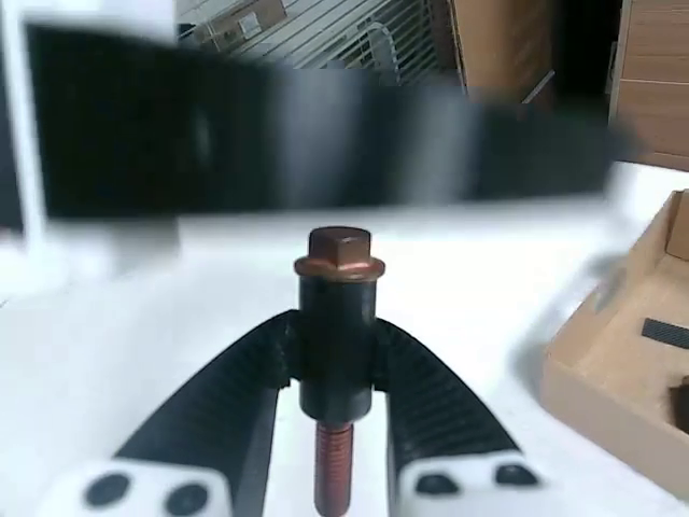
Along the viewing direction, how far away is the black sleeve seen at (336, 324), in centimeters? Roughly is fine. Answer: around 13 cm
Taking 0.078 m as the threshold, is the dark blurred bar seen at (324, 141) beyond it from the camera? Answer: yep
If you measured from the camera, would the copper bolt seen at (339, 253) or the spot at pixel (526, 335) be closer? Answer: the copper bolt seen at (339, 253)
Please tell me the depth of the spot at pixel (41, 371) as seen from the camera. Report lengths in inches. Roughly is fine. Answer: around 19 in
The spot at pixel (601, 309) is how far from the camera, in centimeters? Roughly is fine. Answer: around 35 cm
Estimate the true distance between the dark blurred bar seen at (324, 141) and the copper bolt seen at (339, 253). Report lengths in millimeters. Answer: around 28 mm
